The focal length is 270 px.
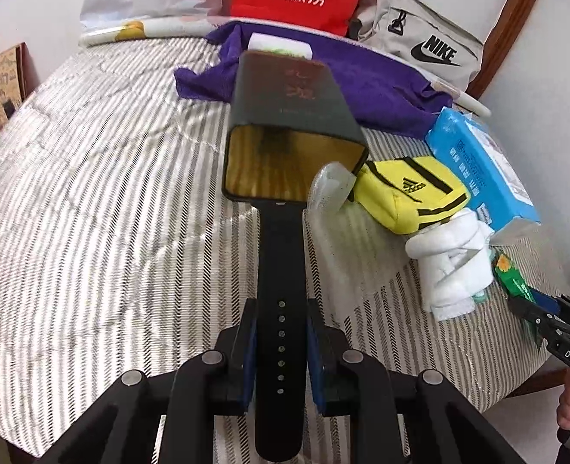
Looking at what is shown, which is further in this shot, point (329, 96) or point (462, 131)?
point (462, 131)

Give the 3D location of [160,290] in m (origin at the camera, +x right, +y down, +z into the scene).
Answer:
(-0.068, 0.032, 0.130)

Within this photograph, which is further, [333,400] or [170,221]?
[170,221]

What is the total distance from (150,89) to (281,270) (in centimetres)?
24.7

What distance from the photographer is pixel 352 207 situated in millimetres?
194

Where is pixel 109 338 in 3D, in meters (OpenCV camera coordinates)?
(-0.093, 0.055, 0.109)

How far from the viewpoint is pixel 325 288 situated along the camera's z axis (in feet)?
0.506

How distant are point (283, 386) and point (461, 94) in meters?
0.654

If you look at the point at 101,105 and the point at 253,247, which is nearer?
the point at 253,247

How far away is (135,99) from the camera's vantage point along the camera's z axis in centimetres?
21.2

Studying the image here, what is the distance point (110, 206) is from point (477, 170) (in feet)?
1.051

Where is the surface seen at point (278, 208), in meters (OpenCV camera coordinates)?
(-0.003, -0.012, 0.132)

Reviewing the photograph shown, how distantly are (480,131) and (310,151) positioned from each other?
261 mm

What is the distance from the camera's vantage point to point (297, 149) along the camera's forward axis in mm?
138

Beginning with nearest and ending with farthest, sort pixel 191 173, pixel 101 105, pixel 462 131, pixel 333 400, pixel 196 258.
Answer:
pixel 333 400, pixel 196 258, pixel 191 173, pixel 101 105, pixel 462 131

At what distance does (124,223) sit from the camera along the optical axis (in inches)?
5.69

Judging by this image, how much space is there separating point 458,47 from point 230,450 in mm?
731

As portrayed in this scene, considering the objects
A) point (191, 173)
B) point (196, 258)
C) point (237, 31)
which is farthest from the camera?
point (237, 31)

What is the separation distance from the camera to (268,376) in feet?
0.306

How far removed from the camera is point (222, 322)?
0.428 ft

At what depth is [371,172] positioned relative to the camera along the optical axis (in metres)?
0.189

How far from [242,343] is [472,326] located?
0.622ft

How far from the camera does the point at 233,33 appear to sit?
0.884 ft
